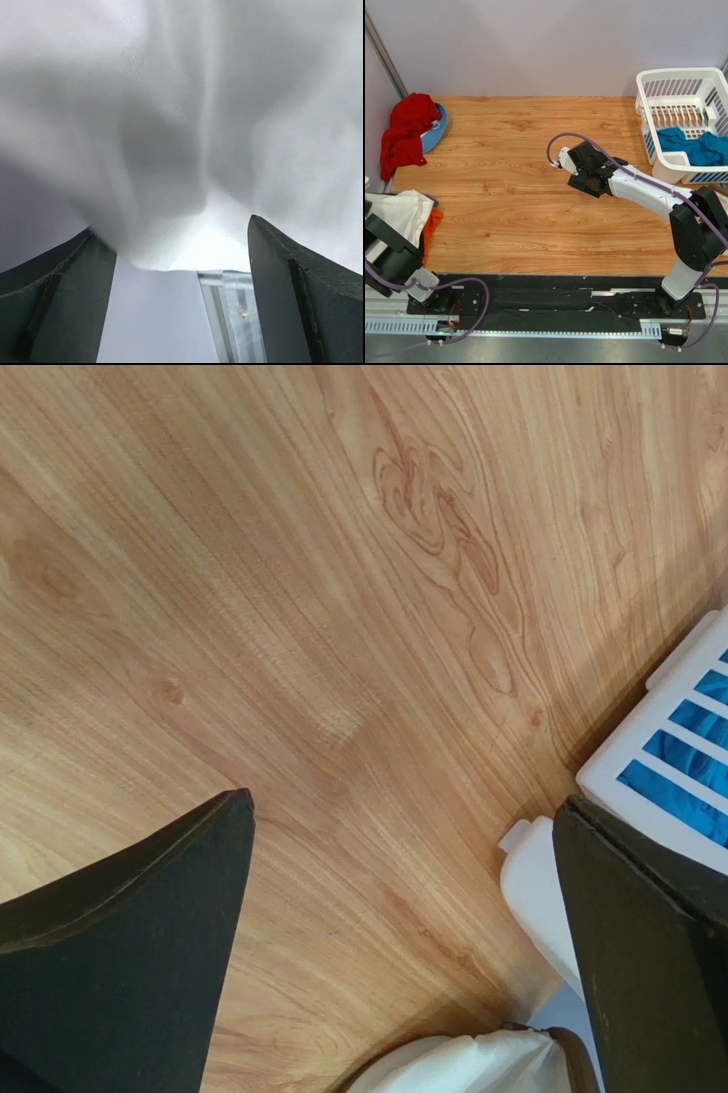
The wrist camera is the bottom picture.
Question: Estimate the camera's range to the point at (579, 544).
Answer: 27.7 cm

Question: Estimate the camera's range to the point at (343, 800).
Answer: 26.8 cm

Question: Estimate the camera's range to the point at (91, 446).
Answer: 16.2 cm

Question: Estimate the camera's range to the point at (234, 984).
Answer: 28.1 cm

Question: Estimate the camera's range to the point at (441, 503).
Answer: 22.7 cm

